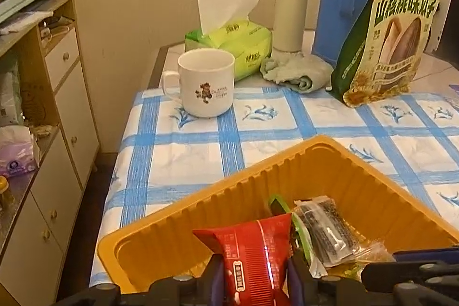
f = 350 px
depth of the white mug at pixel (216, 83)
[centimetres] 47.9 centimetres
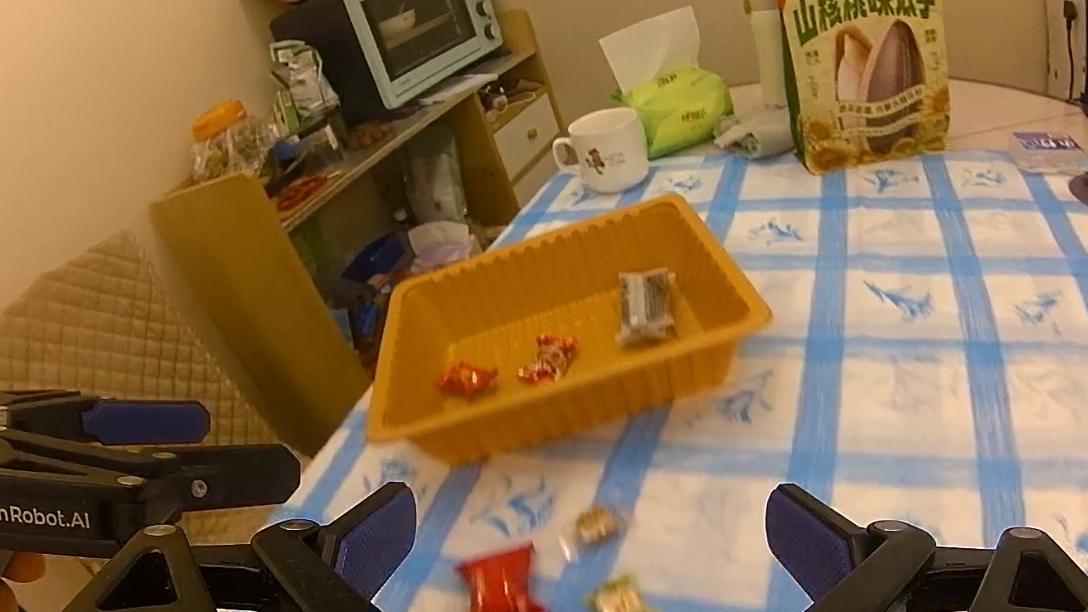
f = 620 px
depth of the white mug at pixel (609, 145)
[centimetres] 68.4 centimetres
